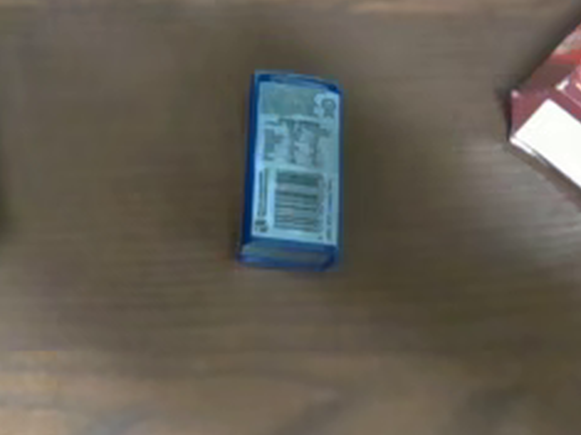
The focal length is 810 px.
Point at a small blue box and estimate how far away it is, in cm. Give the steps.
Location: (295, 102)
Endpoints: (287, 268), (302, 78)
Apparent span = sqrt((302 - 287)^2 + (268 - 78)^2) = 191 px
True span: about 7.9 cm
Depth = focal length * true span / apparent span = 810 * 7.9 / 191 = 33.5 cm
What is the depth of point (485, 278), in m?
0.348
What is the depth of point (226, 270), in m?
0.330
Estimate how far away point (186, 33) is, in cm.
35.6
